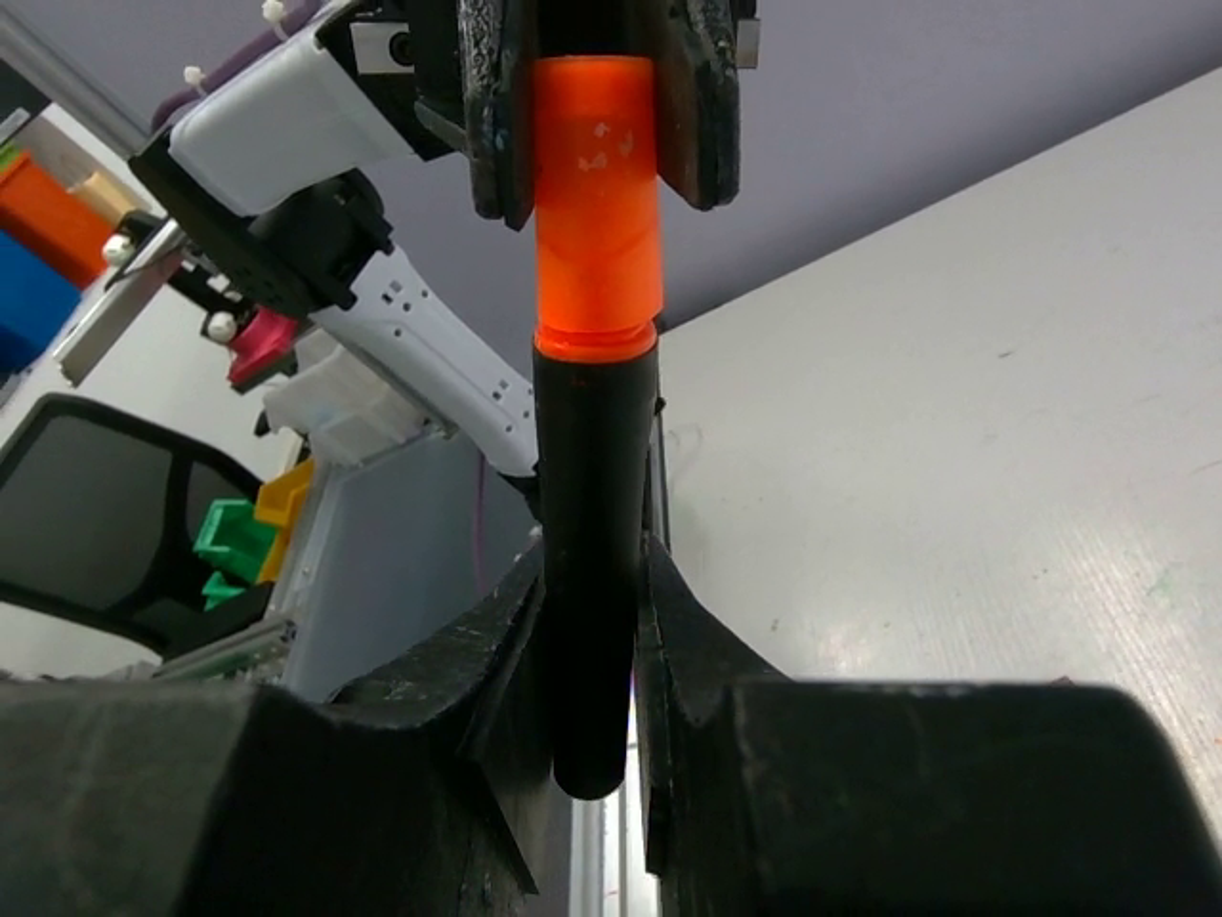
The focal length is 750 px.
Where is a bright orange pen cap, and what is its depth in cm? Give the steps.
Position in the image: (596, 211)
Edges: (595, 55), (599, 363)
Apparent size = sqrt((599 - 595)^2 + (363 - 55)^2) = 308 px
Real size: about 3.2 cm
Depth = focal length * real size / apparent size = 750 * 3.2 / 308 = 7.8 cm
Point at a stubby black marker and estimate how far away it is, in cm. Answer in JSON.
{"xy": [592, 574], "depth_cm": 10.5}
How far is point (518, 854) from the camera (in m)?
0.082
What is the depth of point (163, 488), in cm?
142.4
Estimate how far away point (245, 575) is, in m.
1.414
